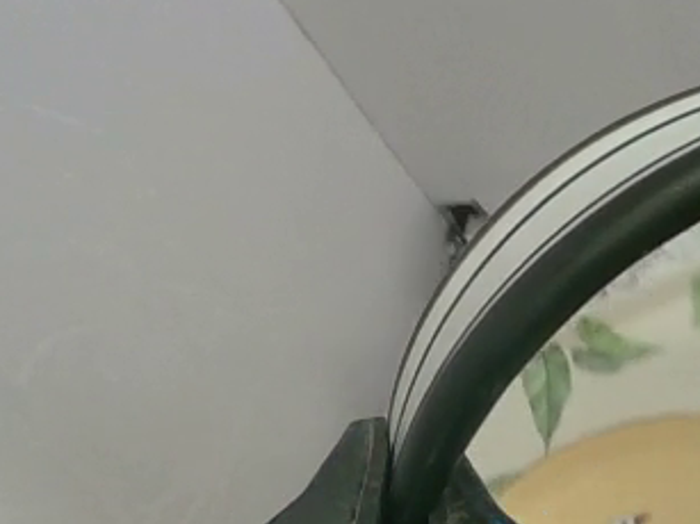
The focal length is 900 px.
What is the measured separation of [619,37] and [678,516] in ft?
0.873

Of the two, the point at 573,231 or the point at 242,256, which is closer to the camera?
the point at 573,231

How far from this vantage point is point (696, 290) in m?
0.508

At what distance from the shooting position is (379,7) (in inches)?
21.28

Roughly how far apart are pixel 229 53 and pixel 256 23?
0.036 meters

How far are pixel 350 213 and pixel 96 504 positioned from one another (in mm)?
260

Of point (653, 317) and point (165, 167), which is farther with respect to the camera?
point (653, 317)

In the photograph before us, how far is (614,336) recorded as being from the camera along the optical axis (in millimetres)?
520

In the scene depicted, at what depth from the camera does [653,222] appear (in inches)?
3.94

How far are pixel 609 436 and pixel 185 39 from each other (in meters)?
0.301

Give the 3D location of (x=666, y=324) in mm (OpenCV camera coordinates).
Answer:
(184, 36, 506)

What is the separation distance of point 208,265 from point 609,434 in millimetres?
227

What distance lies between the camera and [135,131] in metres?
0.447

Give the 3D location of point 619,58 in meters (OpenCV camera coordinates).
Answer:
(0.156, -0.117, 0.518)

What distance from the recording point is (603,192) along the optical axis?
0.108m

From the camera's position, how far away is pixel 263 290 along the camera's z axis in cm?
51.1

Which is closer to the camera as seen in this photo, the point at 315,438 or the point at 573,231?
the point at 573,231

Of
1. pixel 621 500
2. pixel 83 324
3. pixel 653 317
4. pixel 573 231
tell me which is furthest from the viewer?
pixel 653 317

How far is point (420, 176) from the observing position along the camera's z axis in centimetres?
65.9

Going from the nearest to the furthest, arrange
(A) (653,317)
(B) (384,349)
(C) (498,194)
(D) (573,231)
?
1. (D) (573,231)
2. (A) (653,317)
3. (B) (384,349)
4. (C) (498,194)

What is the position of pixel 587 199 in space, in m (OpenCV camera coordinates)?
(0.029, -0.008, 0.110)

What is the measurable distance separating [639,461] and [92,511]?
266 mm

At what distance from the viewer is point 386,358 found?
606 millimetres
